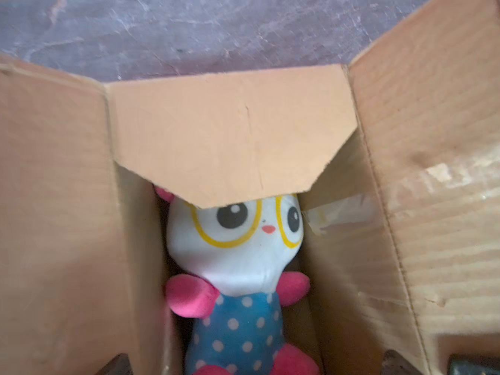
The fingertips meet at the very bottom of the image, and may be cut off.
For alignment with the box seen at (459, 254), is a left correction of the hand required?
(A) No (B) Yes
A
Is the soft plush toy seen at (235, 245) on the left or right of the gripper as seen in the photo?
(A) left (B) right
A
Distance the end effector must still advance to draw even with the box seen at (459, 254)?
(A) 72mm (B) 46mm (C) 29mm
C
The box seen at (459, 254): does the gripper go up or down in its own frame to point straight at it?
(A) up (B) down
A
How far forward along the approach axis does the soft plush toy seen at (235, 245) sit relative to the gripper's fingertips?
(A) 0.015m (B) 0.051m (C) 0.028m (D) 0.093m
D
